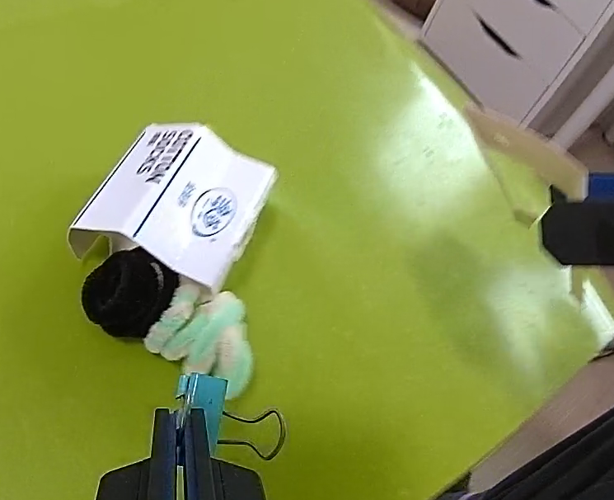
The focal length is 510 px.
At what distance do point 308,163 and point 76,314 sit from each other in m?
0.147

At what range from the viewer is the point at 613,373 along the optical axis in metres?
0.866

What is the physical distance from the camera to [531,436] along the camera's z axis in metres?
0.721

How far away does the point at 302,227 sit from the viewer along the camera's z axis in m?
0.251

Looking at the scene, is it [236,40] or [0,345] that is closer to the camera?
[0,345]

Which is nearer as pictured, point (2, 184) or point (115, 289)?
point (115, 289)

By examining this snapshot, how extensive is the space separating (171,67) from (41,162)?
0.342 feet

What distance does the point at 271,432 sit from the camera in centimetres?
19.3

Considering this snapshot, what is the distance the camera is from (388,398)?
219 mm

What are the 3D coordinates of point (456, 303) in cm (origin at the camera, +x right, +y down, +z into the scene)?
(8.0, 2.6, 26.1)

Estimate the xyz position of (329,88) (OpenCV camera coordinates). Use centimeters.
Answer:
(1.8, -10.4, 32.0)

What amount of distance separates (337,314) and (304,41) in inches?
8.23

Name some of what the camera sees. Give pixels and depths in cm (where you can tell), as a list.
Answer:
- black hair tie (127, 293)
- teal binder clip (204, 396): 12.6 cm
- mint-and-white scrunchie (209, 334): 17.4 cm

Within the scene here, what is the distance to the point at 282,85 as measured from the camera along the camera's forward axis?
306 mm

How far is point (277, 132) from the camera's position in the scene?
0.281 metres

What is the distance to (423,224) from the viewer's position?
0.924ft

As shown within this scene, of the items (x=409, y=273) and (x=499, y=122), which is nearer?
(x=499, y=122)

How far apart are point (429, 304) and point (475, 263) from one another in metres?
0.049
